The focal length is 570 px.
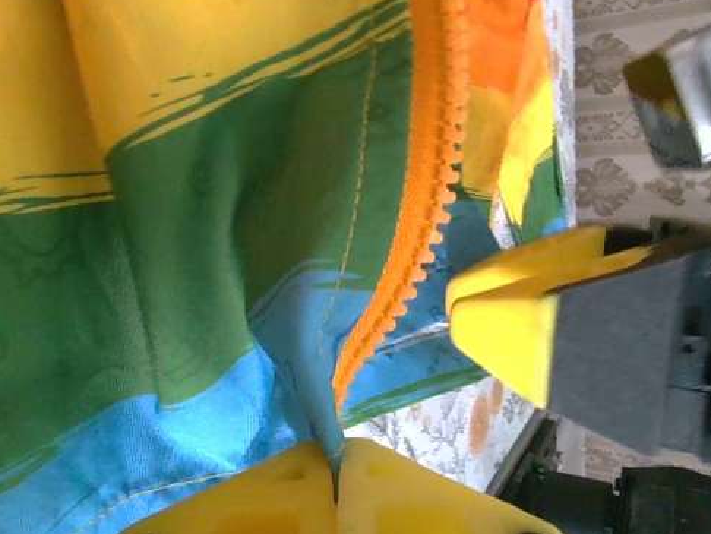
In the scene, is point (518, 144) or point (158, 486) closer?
point (158, 486)

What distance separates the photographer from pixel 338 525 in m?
0.07

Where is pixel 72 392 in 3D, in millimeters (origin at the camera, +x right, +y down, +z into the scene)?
(-62, 28, 122)

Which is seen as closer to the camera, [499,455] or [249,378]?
[249,378]

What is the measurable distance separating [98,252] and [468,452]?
0.969 ft

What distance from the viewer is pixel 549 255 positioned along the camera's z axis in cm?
21.6

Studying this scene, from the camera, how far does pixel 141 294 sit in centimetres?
13.4

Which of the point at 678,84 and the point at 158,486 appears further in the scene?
the point at 678,84

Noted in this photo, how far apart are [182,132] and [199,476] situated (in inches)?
3.65

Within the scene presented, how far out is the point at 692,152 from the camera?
0.18m

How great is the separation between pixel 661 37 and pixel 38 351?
2.313ft

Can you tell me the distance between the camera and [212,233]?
0.471ft

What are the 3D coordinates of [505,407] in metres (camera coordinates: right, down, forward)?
(0.112, 0.105, 0.433)

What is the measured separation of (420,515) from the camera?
0.237 feet

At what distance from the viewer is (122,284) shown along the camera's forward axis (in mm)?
132

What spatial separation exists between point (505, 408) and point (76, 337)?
368 mm

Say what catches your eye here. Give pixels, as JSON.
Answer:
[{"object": "orange zipper teeth", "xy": [433, 130]}]

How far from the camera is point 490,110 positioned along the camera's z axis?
1.008 ft
